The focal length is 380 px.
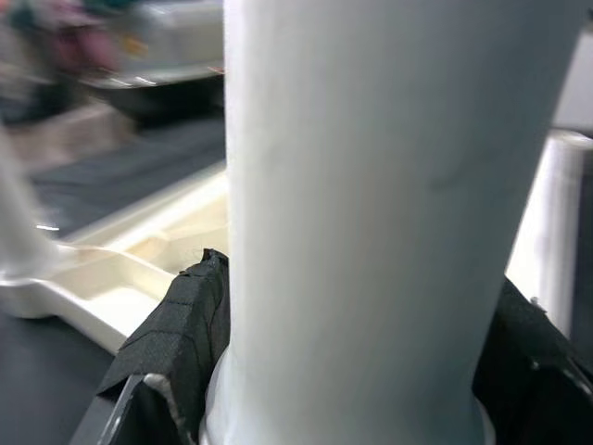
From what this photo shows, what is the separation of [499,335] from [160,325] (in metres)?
0.059

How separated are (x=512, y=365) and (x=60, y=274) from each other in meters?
0.303

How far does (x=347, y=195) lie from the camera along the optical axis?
5.4cm

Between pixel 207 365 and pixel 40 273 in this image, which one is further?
pixel 40 273

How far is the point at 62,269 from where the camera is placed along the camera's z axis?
27.9 cm

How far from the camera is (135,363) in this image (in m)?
0.061

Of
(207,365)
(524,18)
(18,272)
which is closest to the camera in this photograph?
(524,18)

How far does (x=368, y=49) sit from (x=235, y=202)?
0.100 feet

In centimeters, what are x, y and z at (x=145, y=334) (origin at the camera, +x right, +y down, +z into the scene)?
(-2.8, 2.0, 6.6)

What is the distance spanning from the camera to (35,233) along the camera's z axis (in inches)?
11.05

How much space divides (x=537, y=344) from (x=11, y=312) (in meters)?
0.343

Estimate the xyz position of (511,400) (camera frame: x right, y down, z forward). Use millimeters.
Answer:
(35, 30, 63)

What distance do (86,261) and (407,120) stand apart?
0.298 m

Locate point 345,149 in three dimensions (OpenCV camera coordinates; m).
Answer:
(0.006, -0.010, 0.052)

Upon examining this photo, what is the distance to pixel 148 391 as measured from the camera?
0.058m

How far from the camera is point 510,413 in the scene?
0.207 feet

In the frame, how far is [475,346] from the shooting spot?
0.203ft

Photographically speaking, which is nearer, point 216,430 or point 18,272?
point 216,430

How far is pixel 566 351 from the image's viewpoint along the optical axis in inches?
2.37

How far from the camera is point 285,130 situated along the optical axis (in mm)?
54

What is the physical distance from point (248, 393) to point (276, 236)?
26 mm

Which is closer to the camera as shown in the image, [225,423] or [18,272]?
[225,423]

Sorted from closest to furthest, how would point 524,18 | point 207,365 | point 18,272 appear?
1. point 524,18
2. point 207,365
3. point 18,272
